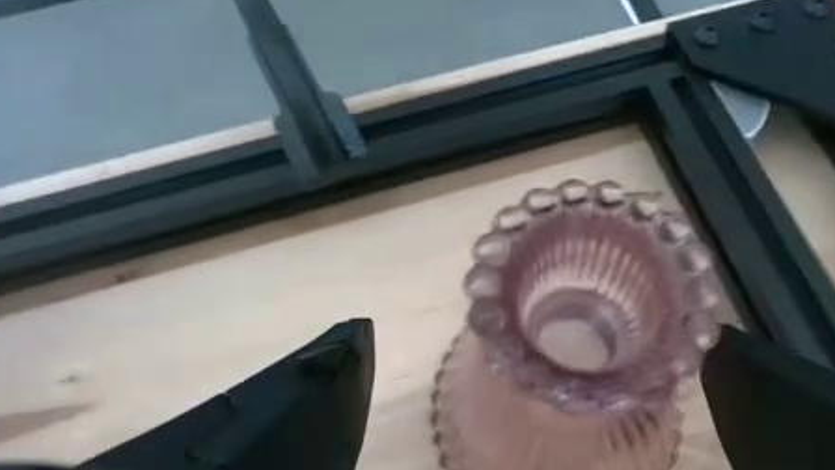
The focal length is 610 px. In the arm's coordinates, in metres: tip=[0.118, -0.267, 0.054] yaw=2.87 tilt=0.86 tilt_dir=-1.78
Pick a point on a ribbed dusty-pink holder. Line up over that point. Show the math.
Ribbed dusty-pink holder: at (584, 342)
Going straight down, the gripper lands at: (542, 344)
Offset right in the image ≈ 0.008 m
Offset up in the image ≈ 0.001 m
Image right, in the arm's axes = (cos(yaw), sin(yaw)) = (cos(2.87), sin(2.87)) = (-0.963, 0.268)
Image up, in the arm's axes = (-sin(yaw), cos(yaw)) = (-0.268, -0.963)
Move = offset right · image right + offset up · image up = 0.008 · (-0.963, 0.268) + 0.001 · (-0.268, -0.963) = (-0.008, 0.001) m
New position = tip + move = (0.118, -0.267) + (-0.008, 0.001) = (0.110, -0.266) m
Distance to move = √((-0.008)² + 0.001²) = 0.008 m
Lined up before moving (within 0.02 m)? 0.008 < 0.02, so yes
